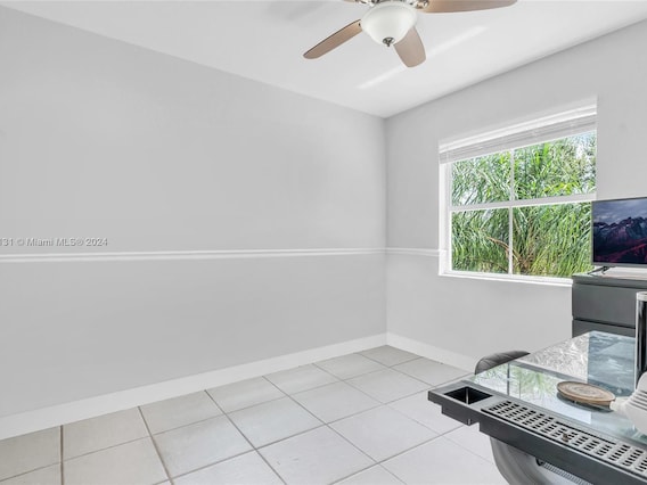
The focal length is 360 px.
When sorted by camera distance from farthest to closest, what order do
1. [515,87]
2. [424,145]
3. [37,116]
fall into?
[424,145] > [515,87] > [37,116]

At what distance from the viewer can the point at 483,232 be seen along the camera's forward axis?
3473mm

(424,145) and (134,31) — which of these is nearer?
(134,31)

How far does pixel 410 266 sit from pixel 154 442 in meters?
2.79

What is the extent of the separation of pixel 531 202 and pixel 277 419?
8.62 ft

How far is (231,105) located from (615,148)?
2.89 m

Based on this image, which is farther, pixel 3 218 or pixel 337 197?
pixel 337 197

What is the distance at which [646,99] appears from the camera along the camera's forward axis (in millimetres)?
2305

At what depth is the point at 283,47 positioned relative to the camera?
2.68 metres

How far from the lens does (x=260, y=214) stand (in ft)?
10.8

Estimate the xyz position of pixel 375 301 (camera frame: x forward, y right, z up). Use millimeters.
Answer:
(4129, 589, -665)

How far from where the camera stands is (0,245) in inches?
89.2

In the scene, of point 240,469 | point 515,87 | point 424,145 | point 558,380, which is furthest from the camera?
point 424,145

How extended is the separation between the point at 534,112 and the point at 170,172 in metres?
2.90

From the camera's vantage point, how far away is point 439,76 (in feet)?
10.3

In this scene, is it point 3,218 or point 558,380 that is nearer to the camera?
point 558,380

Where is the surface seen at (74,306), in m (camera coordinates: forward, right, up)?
(2.49, -1.69, -0.44)

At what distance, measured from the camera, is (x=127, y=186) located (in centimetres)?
267

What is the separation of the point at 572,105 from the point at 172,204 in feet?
10.1

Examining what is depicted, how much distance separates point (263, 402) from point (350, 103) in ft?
9.61

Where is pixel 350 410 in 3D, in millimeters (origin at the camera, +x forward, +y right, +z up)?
(2622, 193, -1210)

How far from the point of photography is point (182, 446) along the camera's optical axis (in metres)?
2.18

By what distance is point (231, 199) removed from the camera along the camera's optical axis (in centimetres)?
313
